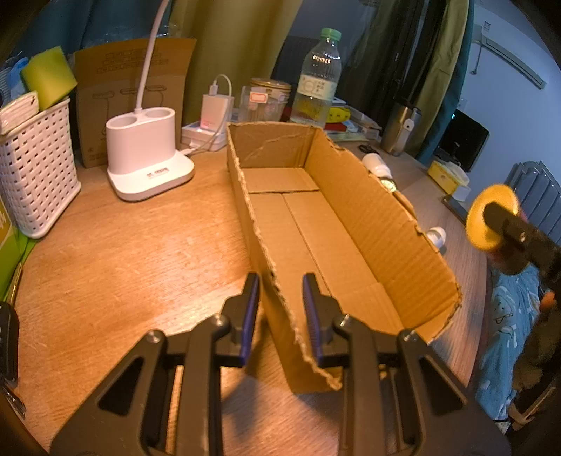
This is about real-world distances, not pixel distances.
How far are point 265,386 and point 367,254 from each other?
152 millimetres

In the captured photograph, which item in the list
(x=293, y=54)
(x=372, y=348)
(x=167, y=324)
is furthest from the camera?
(x=293, y=54)

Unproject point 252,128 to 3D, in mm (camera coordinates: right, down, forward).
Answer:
(-31, -118, 238)

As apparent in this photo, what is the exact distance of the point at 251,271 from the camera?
0.17 metres

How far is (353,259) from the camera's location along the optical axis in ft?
0.66

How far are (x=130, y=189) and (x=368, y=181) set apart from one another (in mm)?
244

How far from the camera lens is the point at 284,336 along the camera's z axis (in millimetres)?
105

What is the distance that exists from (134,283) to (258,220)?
0.432ft

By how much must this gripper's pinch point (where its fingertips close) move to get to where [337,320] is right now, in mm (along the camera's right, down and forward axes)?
(24, 3, -52)

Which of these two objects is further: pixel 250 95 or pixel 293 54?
pixel 293 54

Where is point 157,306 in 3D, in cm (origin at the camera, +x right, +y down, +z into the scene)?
(-8.5, 5.6, 12.7)

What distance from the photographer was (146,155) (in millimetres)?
208

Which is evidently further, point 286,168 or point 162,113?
point 286,168

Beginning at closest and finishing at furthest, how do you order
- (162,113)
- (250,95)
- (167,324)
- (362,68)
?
(167,324), (162,113), (250,95), (362,68)

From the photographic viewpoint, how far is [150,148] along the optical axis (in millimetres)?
208

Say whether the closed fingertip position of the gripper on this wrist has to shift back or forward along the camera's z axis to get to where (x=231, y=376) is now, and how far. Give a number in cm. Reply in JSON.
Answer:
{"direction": "back", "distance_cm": 2.2}

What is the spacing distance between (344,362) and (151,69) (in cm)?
32.5

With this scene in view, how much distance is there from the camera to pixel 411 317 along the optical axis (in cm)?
14.6

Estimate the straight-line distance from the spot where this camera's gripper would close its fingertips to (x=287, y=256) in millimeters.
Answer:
61

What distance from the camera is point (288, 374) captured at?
4.30 inches

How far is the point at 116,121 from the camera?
0.17 m

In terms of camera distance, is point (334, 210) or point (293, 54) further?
point (293, 54)

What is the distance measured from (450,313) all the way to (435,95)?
4.089 ft

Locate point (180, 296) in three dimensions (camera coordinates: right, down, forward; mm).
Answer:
(-70, 50, 139)

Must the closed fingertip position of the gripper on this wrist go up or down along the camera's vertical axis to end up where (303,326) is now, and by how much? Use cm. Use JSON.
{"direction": "down", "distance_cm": 3.7}

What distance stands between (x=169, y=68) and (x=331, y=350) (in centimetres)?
31.7

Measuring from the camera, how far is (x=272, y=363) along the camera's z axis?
121 mm
